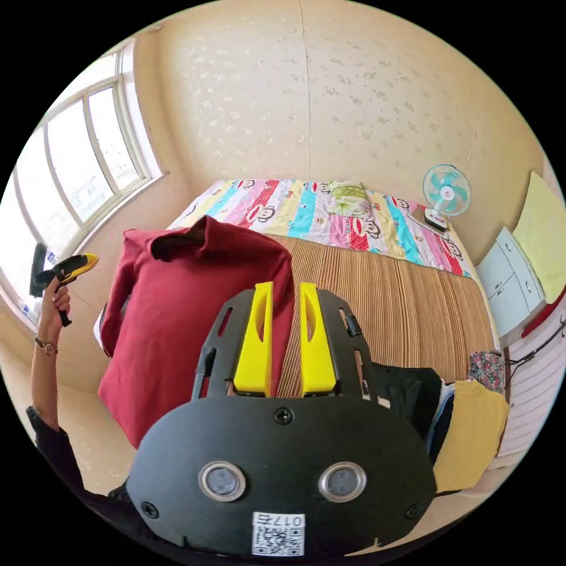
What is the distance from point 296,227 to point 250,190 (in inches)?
29.62

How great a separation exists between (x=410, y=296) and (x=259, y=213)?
104.0 cm

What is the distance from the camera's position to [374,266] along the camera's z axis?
2.438 ft

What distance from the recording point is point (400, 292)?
25.27 inches

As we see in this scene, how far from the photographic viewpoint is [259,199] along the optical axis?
1.21 m

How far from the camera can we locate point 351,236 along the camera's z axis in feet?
2.97

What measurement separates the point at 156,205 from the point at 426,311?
240.9cm

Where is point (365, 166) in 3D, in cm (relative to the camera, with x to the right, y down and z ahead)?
(71.8, -106.8, 110.7)

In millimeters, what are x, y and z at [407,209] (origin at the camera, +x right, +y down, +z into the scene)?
(1093, -696, 1104)

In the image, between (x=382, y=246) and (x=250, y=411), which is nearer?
(x=250, y=411)

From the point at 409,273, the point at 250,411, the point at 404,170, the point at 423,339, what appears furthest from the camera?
the point at 404,170

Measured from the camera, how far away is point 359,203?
3.408ft

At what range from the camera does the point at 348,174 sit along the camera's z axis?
1.22 m

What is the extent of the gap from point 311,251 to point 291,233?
18.7 centimetres

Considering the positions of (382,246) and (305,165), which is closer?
(382,246)

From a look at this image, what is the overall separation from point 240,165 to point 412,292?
185.2 centimetres

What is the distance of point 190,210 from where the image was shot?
3.985ft

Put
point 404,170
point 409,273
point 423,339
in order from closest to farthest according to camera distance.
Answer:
point 423,339 < point 409,273 < point 404,170

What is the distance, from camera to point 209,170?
150.0cm

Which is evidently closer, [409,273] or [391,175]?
[409,273]

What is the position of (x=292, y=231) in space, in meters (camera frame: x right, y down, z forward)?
(0.053, -0.332, 0.928)

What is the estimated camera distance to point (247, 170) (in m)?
1.45

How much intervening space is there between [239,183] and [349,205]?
114.7 centimetres
